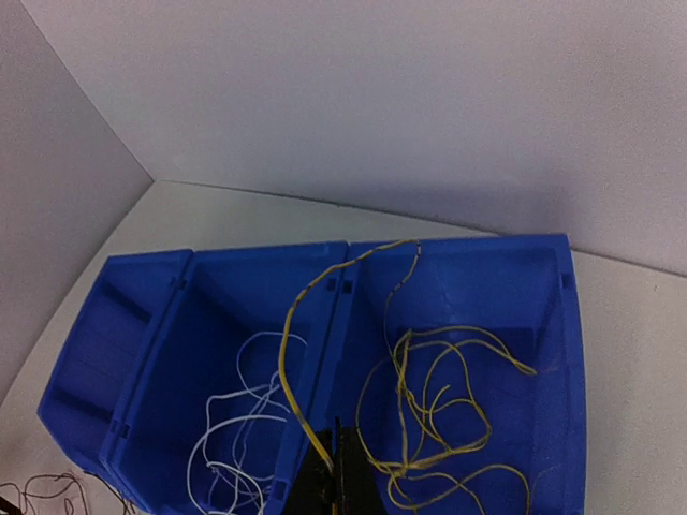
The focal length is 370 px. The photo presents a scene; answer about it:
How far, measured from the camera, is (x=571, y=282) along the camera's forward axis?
19.1 cm

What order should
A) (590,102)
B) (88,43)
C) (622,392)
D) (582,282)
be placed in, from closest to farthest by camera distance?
(590,102) < (622,392) < (582,282) < (88,43)

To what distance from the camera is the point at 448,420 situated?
0.267 m

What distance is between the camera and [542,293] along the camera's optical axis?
244 mm

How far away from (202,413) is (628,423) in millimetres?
367

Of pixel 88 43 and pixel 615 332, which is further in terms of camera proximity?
pixel 88 43

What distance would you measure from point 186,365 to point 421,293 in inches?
8.15

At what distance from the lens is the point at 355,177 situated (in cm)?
41.3

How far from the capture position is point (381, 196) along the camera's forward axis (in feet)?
1.372

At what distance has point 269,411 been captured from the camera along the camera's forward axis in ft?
1.052

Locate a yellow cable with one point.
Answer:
(282, 361)

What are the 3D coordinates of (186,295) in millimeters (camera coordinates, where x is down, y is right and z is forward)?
(32, -130, 301)

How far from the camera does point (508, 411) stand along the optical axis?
9.97 inches

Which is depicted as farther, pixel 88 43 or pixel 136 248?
pixel 136 248

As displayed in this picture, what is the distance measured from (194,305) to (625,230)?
1.308 ft

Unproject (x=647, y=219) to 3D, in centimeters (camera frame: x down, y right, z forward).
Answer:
(-3.4, 27.4, 24.3)

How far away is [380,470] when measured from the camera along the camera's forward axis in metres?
0.254

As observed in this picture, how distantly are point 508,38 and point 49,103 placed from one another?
2.359 ft
